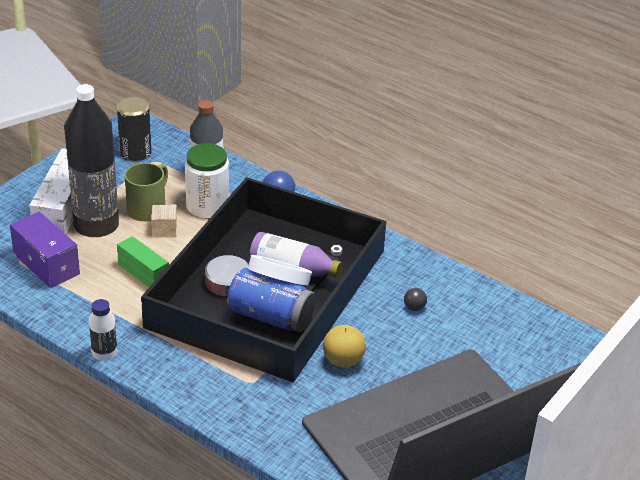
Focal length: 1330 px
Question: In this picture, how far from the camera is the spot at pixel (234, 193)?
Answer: 257 cm

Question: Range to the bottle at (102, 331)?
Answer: 226 cm

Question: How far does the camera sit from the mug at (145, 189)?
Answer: 256 cm

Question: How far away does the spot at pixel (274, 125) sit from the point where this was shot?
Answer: 420 cm

